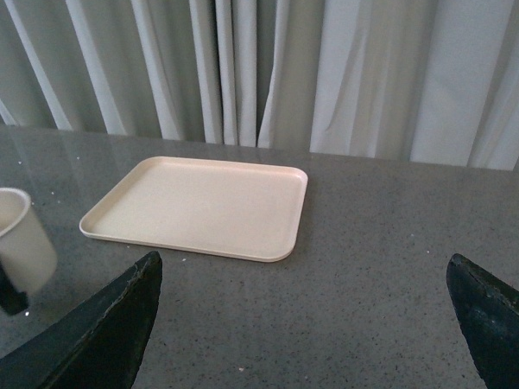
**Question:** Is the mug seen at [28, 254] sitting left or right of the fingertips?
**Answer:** left

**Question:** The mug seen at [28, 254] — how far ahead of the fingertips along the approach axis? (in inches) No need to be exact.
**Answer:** 7

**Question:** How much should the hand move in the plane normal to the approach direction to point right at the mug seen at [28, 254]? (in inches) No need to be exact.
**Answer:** left 9, then down 6

